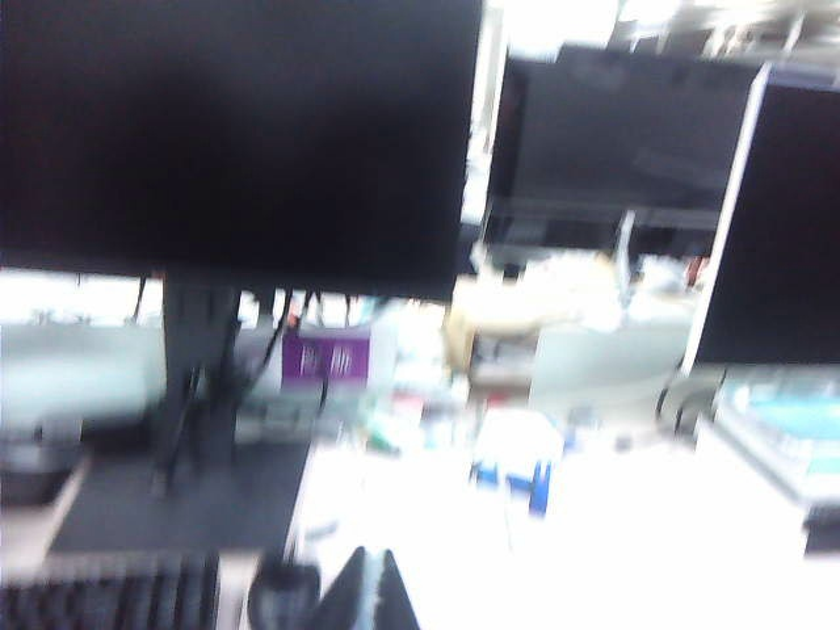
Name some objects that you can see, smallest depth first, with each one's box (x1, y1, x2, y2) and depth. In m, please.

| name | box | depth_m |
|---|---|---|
| black keyboard | [0, 556, 218, 630] | 0.494 |
| black computer mouse | [247, 553, 320, 630] | 0.511 |
| black computer monitor | [0, 0, 480, 299] | 0.511 |
| black computer monitor | [685, 72, 840, 369] | 0.653 |
| purple box | [282, 331, 370, 386] | 0.770 |
| black computer monitor | [484, 47, 756, 256] | 0.901 |

